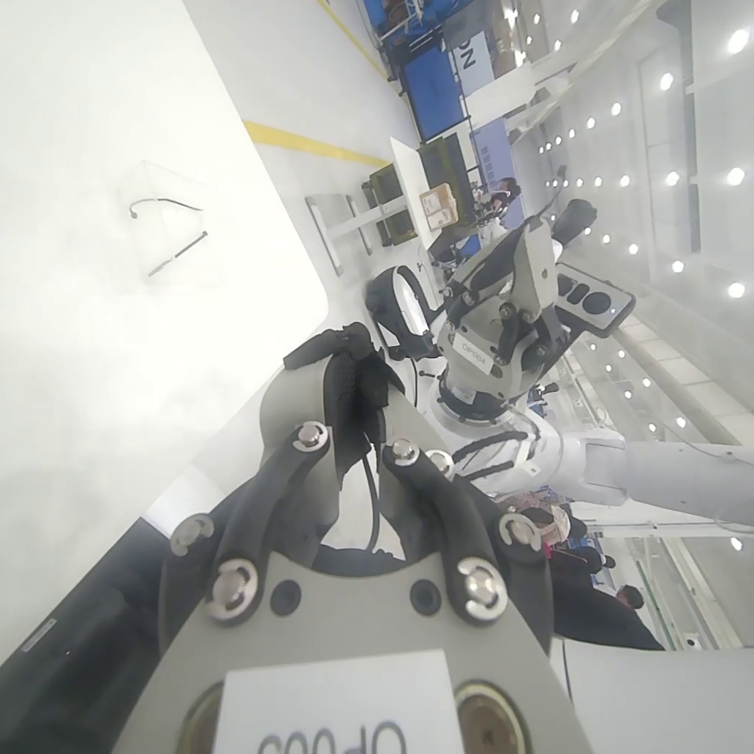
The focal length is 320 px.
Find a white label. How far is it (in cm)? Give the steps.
Location: (390, 704)
Edge pixels: (222, 702), (453, 702)
Apparent size = 453 - 222 = 231 px
Actual size ~ 3.3 cm
Depth = focal length * actual size / apparent size = 320 * 3.3 / 231 = 4.6 cm
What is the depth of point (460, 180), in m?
2.77
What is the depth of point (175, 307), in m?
0.32
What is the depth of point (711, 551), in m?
4.56
